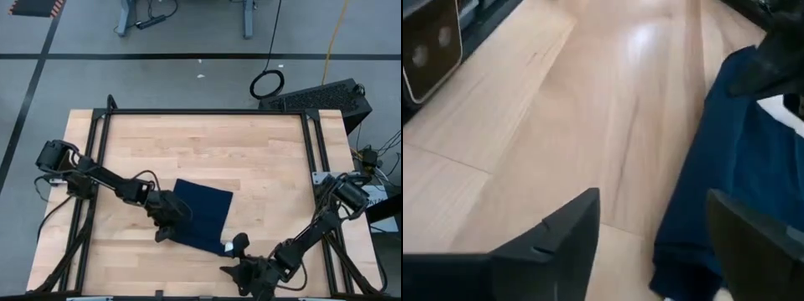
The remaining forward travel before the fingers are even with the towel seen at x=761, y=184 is eleven centimetres.
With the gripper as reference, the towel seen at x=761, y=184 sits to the right.
